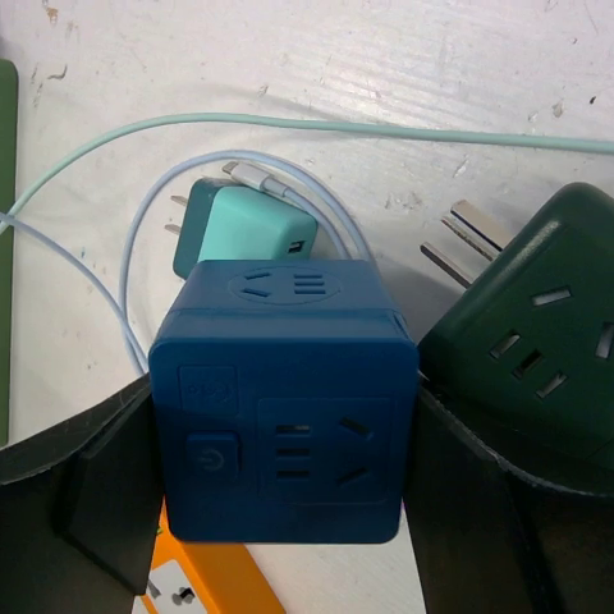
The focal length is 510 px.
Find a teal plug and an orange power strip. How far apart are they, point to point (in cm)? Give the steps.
Teal plug: pixel (234, 223), depth ≈ 18.2 cm
Orange power strip: pixel (215, 578), depth ≈ 22.3 cm
Gap across the image ≈ 15.1 cm
Depth gap = 22.3 - 18.2 = 4.1 cm
Total distance = sqrt(gap across the image^2 + depth gap^2) = sqrt(15.1^2 + 4.1^2) = 15.6 cm
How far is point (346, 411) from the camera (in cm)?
11.1
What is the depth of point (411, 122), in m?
0.168
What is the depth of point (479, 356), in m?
0.115
